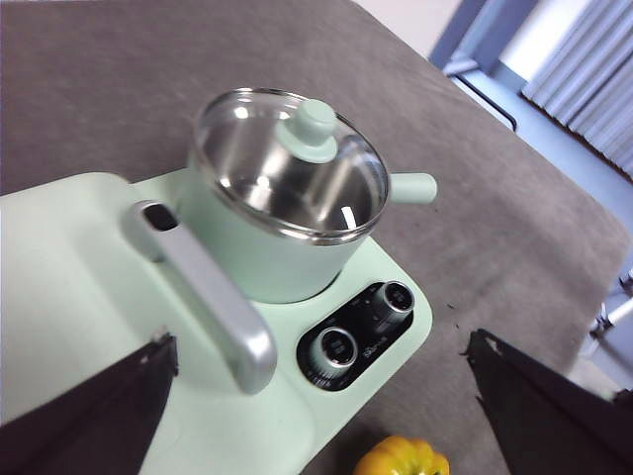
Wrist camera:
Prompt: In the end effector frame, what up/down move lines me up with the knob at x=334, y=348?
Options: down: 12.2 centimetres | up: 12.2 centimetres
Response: down: 12.2 centimetres

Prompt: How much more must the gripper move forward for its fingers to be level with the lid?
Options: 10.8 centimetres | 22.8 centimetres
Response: 22.8 centimetres

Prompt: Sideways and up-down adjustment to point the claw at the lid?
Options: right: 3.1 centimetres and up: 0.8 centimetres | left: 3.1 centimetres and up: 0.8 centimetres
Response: left: 3.1 centimetres and up: 0.8 centimetres

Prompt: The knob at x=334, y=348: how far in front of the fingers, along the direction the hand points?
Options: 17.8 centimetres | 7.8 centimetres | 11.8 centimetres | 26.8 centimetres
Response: 17.8 centimetres

